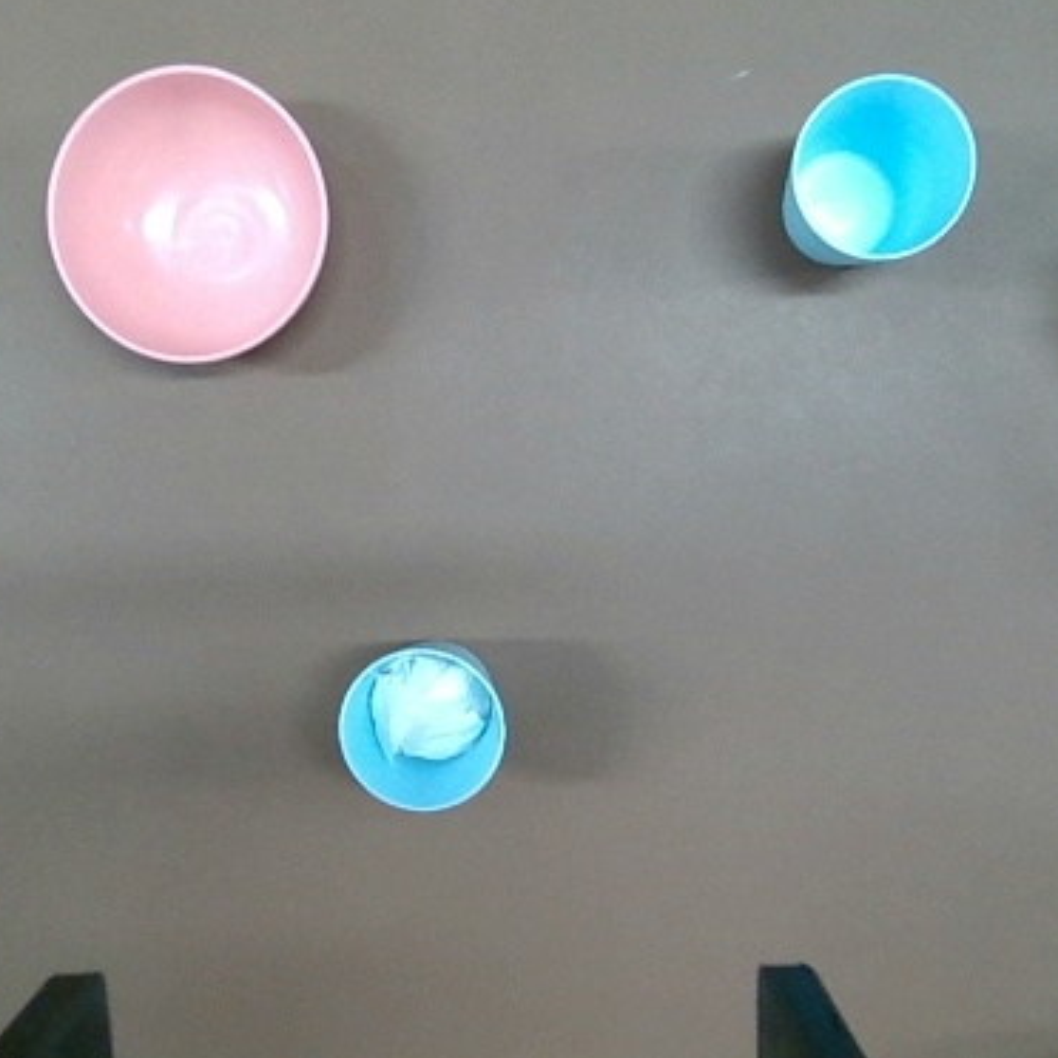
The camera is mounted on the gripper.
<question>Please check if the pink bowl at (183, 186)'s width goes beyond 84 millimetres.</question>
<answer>Yes.</answer>
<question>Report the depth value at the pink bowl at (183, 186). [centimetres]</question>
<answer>54.7</answer>
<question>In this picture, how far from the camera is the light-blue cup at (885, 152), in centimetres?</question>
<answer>51.9</answer>
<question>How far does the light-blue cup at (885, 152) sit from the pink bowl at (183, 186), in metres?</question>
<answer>0.342</answer>
